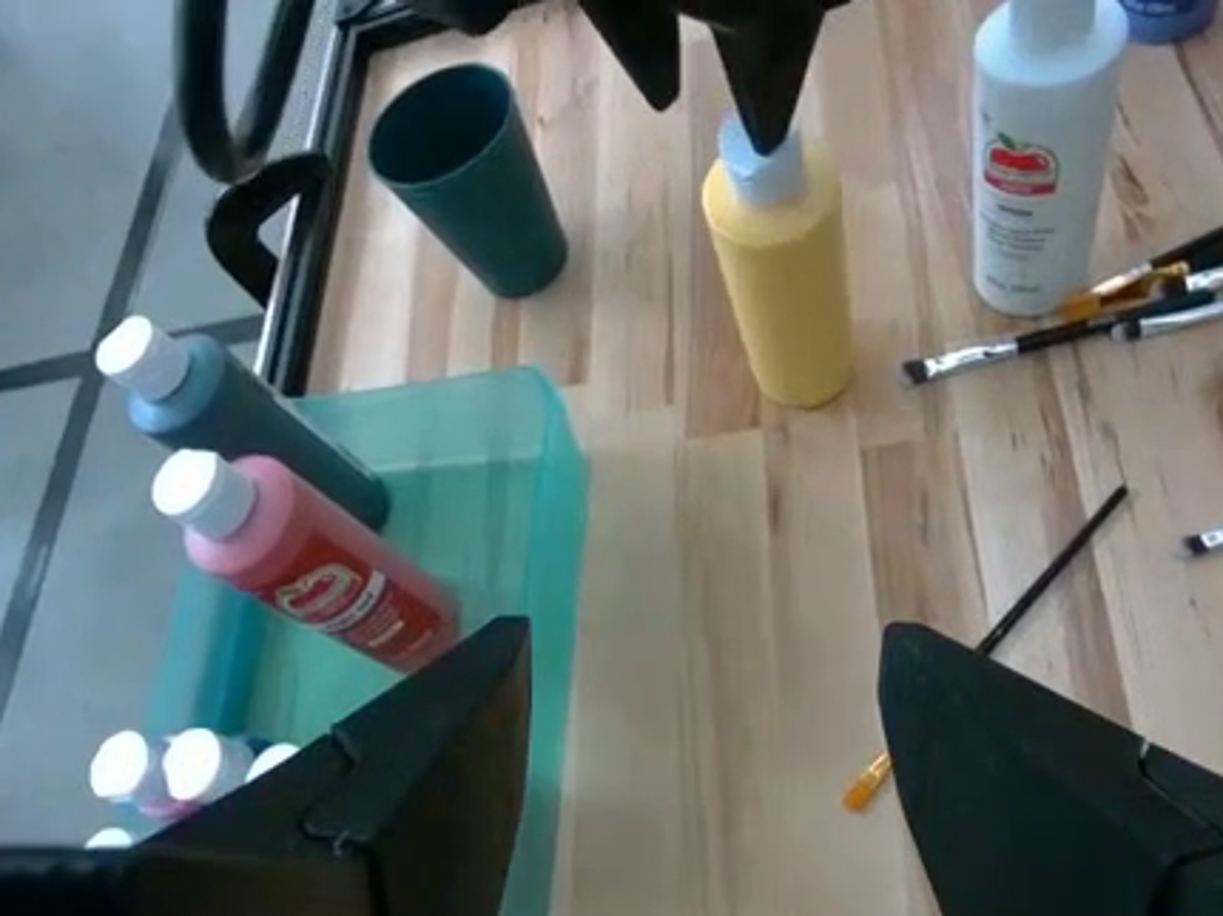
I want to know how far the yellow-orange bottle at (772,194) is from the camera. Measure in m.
0.329 m
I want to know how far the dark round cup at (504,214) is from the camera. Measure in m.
0.470 m
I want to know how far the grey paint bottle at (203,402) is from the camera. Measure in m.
0.378 m
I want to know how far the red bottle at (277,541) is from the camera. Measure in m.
0.334 m
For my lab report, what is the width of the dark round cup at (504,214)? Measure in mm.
67 mm
